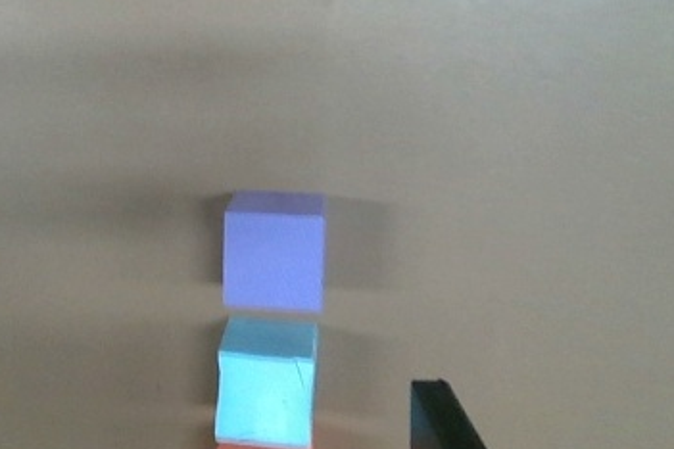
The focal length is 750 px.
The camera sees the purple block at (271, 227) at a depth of 0.450 meters.
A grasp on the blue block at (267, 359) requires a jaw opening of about 0.059 meters.
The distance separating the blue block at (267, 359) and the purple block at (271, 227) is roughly 0.087 meters.
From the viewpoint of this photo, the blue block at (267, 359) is 0.465 meters away.
